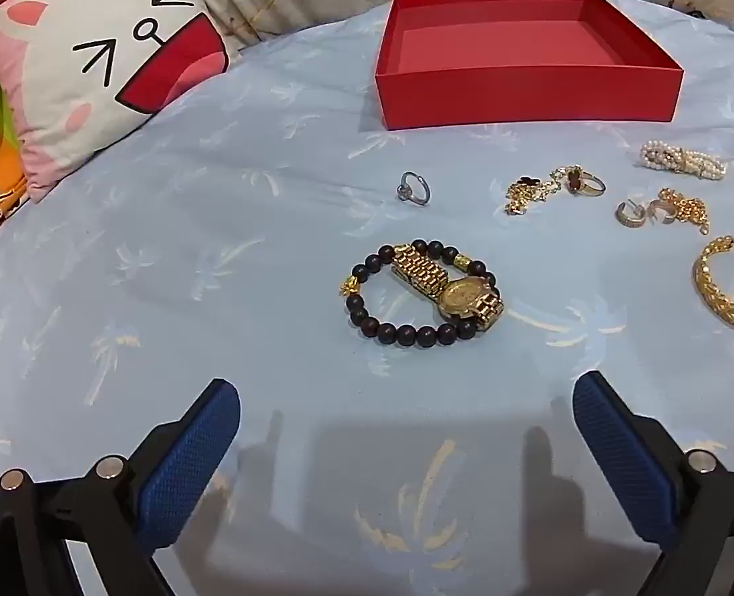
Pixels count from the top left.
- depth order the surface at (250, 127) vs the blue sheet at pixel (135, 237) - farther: surface at (250, 127)
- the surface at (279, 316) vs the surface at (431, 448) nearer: surface at (431, 448)
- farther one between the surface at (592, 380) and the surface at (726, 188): surface at (726, 188)
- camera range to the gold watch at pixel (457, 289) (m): 0.170
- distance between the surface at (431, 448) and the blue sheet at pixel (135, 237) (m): 0.251
